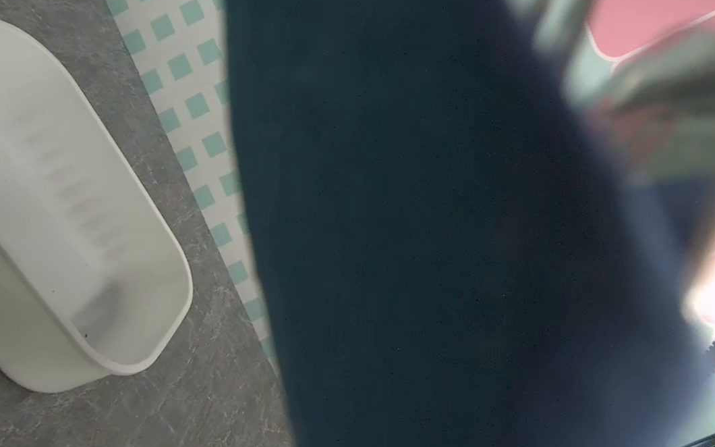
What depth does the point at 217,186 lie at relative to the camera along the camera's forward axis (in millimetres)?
729

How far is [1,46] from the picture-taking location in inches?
14.63

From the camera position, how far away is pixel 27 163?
41.6cm

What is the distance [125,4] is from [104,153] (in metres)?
0.415

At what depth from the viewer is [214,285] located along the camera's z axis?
2.072 feet

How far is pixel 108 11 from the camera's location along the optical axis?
67.8 cm

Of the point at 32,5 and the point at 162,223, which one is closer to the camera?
the point at 162,223

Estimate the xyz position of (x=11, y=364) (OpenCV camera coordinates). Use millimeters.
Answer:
(-215, 84, 320)

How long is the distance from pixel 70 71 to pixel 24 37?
0.169 meters

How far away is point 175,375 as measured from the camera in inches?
18.93

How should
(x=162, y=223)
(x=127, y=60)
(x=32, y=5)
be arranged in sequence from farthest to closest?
(x=127, y=60)
(x=32, y=5)
(x=162, y=223)

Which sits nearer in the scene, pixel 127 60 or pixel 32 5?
pixel 32 5

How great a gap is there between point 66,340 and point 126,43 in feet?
1.840

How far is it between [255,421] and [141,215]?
0.283 meters

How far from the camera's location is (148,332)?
0.394 meters

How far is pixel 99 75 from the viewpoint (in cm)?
58.5

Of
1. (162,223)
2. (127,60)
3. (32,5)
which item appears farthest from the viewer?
(127,60)

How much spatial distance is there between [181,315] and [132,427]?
9.1cm

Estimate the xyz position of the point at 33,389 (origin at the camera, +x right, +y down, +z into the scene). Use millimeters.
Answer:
(-212, 103, 335)

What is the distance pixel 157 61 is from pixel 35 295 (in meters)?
0.523

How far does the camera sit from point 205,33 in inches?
28.28

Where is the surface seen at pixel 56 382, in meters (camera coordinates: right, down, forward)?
(-0.196, 0.098, 0.331)
